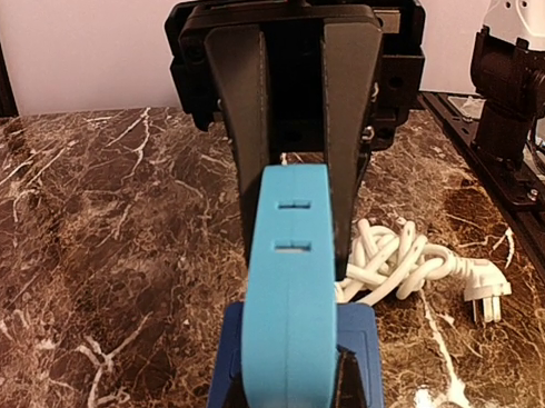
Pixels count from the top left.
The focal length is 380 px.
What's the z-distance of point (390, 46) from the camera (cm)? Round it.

13 centimeters

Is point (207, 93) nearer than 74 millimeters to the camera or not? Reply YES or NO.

NO

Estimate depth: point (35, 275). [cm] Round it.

26 centimeters

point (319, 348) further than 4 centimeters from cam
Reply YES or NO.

YES

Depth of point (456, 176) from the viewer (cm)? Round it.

39 centimeters

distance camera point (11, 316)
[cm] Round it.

23 centimeters

